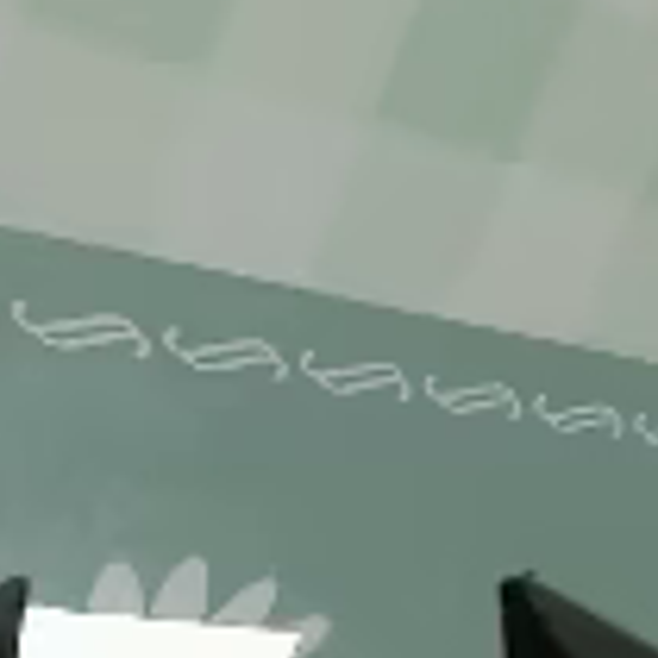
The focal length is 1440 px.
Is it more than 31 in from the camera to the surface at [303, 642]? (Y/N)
N
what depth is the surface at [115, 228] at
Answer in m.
0.314 m
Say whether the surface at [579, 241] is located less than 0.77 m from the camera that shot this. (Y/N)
Y
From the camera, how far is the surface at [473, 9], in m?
0.332 m
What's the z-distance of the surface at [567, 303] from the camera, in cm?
39.0 cm
